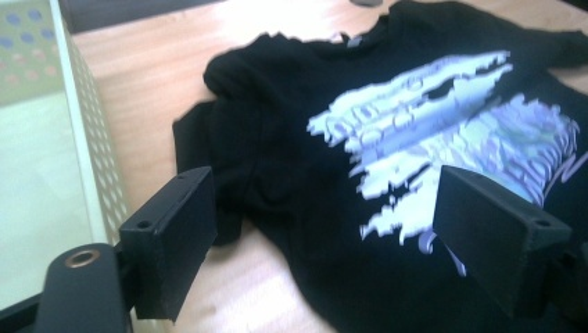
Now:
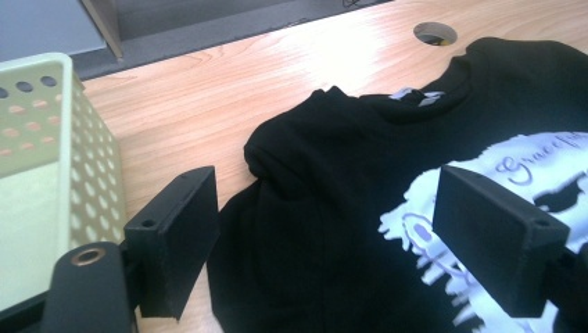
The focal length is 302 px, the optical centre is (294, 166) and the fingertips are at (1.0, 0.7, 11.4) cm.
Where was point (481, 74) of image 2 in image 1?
[397, 24]
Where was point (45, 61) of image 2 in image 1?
out of view
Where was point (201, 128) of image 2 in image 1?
[170, 69]
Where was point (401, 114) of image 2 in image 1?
[332, 52]
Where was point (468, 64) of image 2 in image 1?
[387, 18]
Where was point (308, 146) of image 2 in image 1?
[255, 71]
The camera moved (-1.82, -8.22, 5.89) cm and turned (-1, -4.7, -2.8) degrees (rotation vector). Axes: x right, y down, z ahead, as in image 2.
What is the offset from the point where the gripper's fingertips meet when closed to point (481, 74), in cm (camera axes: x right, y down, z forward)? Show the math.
In image 1: (397, 24)
Lens distortion: small
Corrected for the turn = (397, 24) rotated by (1, 4.7, 2.8) degrees = (434, 19)
Shift in y = 19 - 74 = -55 px
Pixels from centre = 19 - 166 = -147 px
Depth = (focal length · move down - pixels from centre · move ahead) / shift = (302 · (-8.22) - (-147) · 5.89) / (-55) = (-2482.44 - (-865.83)) / (-55) = -1616.61 / (-55) = 29.4 cm
Right of the camera ≈ 18.5 cm
Down from the camera ≈ -9.1 cm
Offset = (right, down, depth) - fingertips = (18.5, -9.1, 29.4) - (1.0, 0.7, 11.4) = (17.5, -9.8, 18.0) cm
Is that point where the fingertips would close? no
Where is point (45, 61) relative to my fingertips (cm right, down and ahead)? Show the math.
In image 1: out of view, so can't triangulate
Estimated depth ≈ 19.8 cm
Right of the camera ≈ -16.5 cm
Down from the camera ≈ -7.0 cm
Offset = (right, down, depth) - fingertips = (-16.5, -7.0, 19.8) - (1.0, 0.7, 11.4) = (-17.5, -7.7, 8.4) cm
Is that point where the fingertips would close? no
